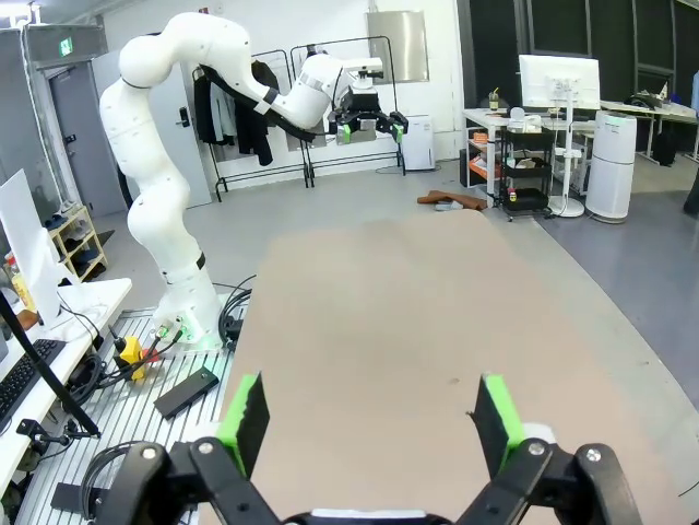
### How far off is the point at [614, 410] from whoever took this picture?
44.0 cm

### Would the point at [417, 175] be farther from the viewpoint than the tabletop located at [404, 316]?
Yes

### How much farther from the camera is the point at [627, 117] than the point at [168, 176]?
146.1 cm

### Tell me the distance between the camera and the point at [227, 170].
420.4 cm

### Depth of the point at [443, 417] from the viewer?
49.5 cm

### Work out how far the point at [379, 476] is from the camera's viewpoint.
43.4 cm

